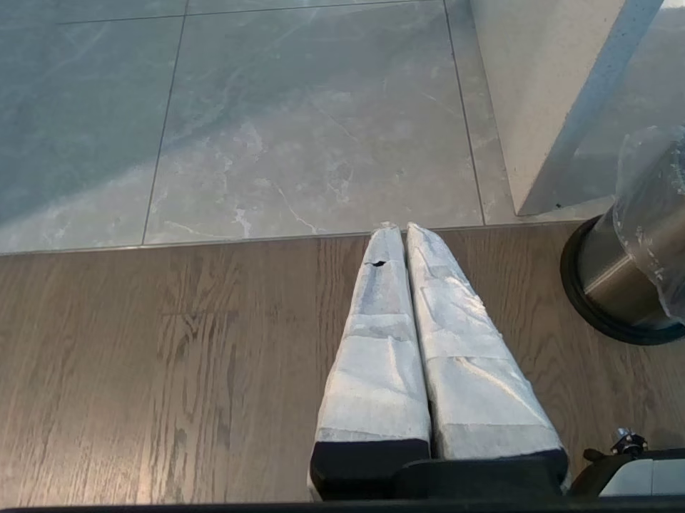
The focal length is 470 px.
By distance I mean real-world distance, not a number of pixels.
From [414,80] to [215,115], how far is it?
1.420 ft

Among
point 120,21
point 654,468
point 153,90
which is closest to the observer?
point 654,468

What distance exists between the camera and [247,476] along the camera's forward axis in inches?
25.99

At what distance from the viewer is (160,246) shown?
33.50 inches

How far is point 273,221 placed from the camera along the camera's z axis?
86.3 cm

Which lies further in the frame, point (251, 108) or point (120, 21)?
point (120, 21)

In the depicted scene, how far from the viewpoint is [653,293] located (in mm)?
594

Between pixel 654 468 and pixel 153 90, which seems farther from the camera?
pixel 153 90

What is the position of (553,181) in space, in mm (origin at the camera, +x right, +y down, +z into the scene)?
(337, -120, 725)

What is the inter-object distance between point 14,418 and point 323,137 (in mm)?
718

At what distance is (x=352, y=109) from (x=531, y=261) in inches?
18.95

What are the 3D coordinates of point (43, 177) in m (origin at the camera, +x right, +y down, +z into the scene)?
(-0.599, -0.158, 0.947)

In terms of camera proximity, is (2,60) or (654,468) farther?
(2,60)

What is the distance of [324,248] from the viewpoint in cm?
82.8

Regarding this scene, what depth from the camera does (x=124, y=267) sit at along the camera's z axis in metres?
0.84

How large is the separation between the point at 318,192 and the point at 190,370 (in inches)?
15.26

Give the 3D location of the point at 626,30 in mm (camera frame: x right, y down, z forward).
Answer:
(297, -236, 469)

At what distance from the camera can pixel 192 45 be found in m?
1.10

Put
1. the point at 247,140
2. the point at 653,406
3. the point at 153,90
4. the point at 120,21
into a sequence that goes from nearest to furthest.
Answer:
the point at 653,406 < the point at 247,140 < the point at 153,90 < the point at 120,21

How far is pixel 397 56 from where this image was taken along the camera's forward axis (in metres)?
1.03

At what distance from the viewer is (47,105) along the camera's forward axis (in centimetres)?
103.9

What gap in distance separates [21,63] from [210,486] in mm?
1061

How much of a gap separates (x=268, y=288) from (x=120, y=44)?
759 mm
